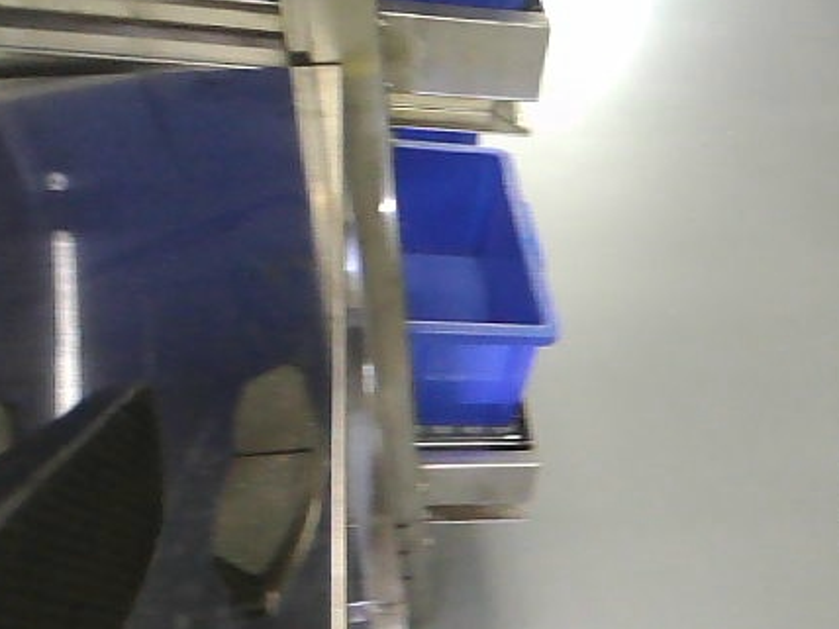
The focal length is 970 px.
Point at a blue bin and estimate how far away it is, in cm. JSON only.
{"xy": [479, 304], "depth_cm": 132.8}
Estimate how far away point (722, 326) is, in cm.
159.9
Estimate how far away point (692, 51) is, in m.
2.302
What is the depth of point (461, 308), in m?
1.327
